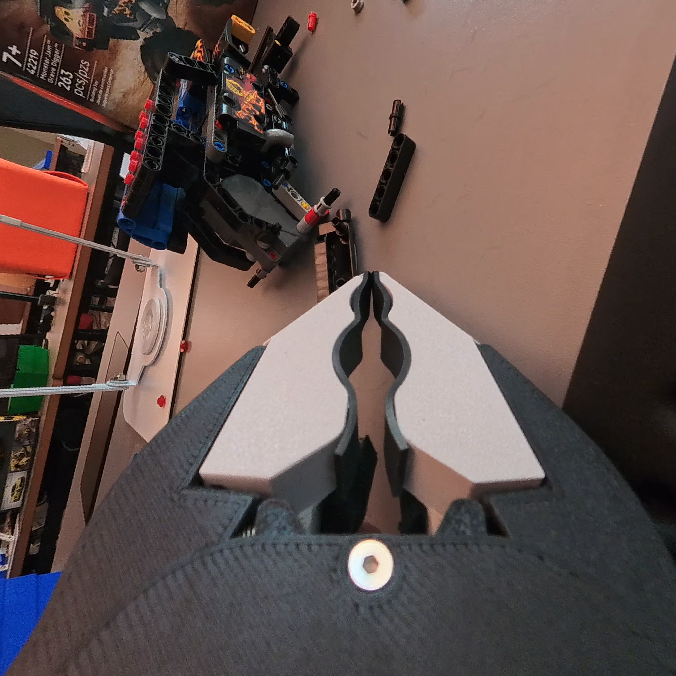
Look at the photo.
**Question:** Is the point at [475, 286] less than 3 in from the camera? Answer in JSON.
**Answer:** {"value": false}

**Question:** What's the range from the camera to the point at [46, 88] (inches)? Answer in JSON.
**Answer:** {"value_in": 11.4}

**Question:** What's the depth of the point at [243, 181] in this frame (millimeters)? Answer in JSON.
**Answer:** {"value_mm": 195}

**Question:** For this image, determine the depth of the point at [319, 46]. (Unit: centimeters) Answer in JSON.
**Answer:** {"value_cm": 23.3}

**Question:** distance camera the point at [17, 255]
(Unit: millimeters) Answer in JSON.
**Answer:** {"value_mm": 1480}

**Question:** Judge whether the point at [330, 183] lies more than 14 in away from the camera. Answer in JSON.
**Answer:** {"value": false}

